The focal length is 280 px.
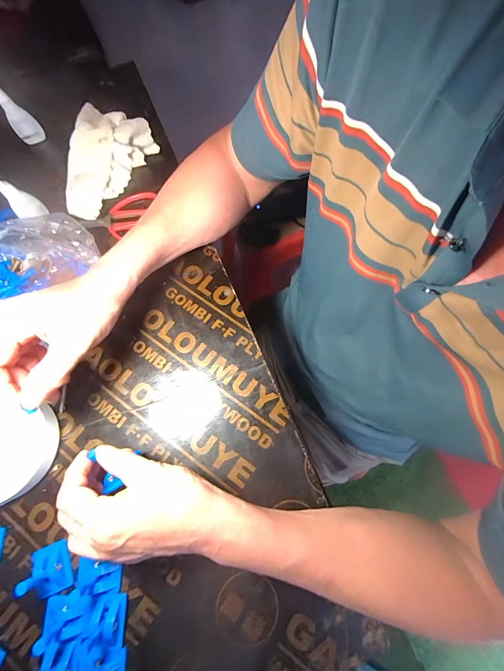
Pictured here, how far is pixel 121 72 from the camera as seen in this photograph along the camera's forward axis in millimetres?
503

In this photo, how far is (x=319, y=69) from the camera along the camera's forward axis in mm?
215

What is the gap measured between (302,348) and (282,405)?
0.552 feet

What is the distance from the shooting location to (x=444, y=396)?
29.0cm

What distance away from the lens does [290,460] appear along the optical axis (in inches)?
12.89

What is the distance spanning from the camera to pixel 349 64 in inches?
7.86

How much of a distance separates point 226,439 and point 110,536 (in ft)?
0.461

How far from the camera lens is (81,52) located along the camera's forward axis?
155.8 centimetres

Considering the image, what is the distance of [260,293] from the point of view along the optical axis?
2.727 ft

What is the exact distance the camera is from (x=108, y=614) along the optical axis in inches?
11.29

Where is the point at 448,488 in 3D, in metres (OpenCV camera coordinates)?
(0.686, 0.534, 0.955)

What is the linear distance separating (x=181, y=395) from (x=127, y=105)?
49.0cm

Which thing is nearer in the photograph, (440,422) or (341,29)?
(341,29)

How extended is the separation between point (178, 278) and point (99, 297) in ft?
0.400

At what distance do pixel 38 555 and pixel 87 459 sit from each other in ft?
0.415

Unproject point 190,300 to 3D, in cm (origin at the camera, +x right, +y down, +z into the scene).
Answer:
(-8.3, -4.7, 39.0)

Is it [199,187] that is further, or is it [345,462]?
[345,462]

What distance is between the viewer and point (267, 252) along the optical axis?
2.619 ft

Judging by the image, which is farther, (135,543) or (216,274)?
(216,274)

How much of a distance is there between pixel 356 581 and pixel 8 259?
549 millimetres

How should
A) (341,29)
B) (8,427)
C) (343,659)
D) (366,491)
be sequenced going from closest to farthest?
(341,29) → (343,659) → (8,427) → (366,491)

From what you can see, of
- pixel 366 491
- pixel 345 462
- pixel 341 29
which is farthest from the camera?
pixel 366 491

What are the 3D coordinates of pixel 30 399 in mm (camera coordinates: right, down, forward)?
(-200, 59, 266)
